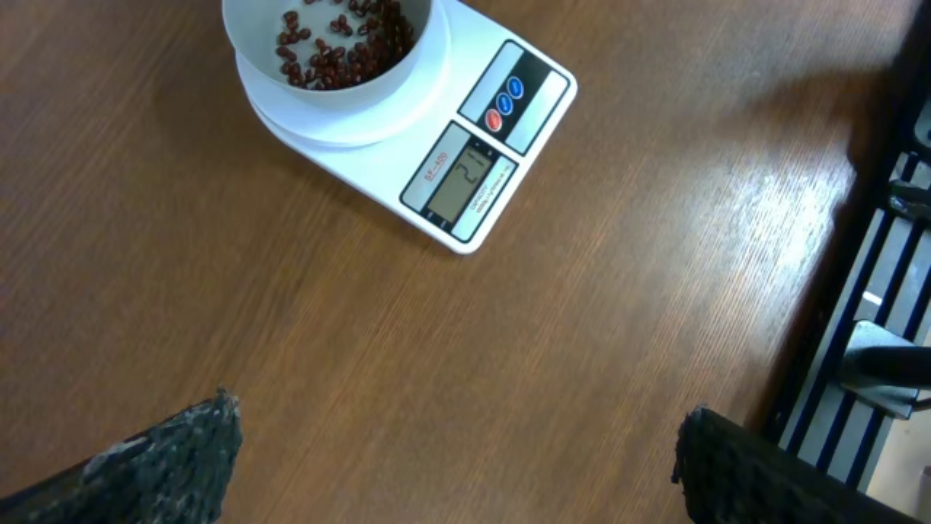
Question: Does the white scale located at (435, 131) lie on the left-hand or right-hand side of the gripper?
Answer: Left.

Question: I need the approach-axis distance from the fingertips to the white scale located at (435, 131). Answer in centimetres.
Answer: About 25.8 cm.

